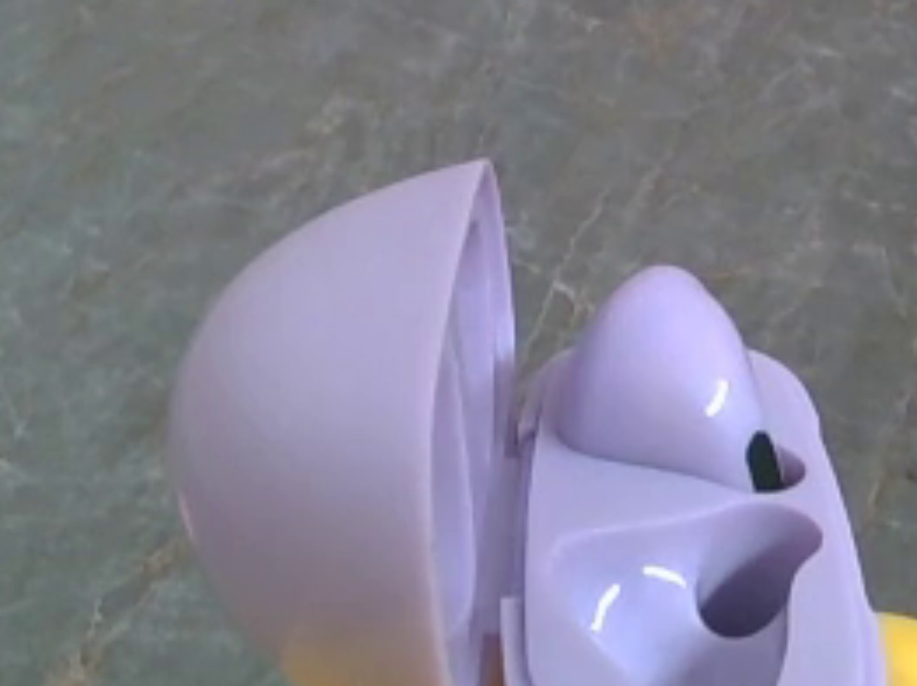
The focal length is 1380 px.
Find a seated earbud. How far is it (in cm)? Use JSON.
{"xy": [656, 386], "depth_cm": 8.6}
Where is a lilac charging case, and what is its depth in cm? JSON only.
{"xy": [397, 526], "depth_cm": 6.2}
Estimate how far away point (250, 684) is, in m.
0.343
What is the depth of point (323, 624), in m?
0.064
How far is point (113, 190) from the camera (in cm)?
48.3
